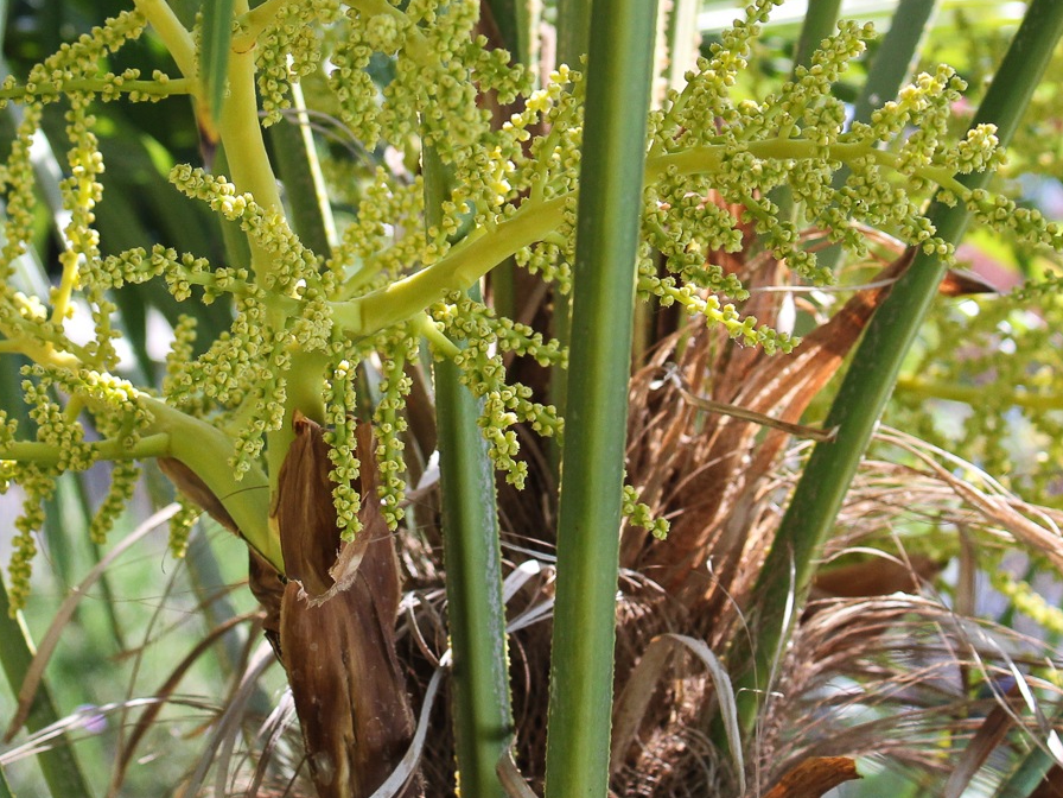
Measured from the camera, the dried brown leaf sheath located at (337,631) is 81 cm away.
In this image, the depth of the spot at pixel (375,346) is roughly 77 cm.
From the viewpoint of this photo, the branching flower stalk located at (313,39) is 75 cm away.
Going straight from the dried brown leaf sheath located at (337,631) to the branching flower stalk located at (313,39) covers 20 cm.
